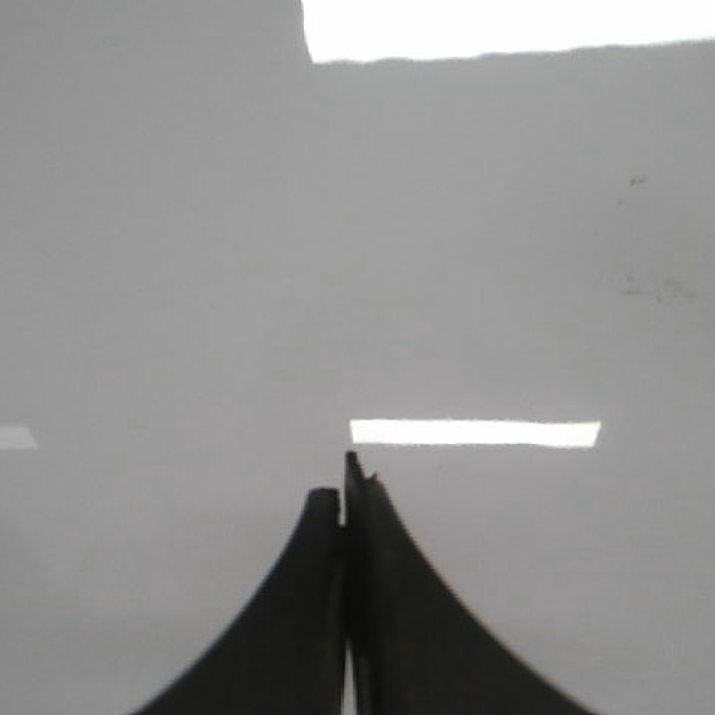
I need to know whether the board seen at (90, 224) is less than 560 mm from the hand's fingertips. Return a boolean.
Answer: True
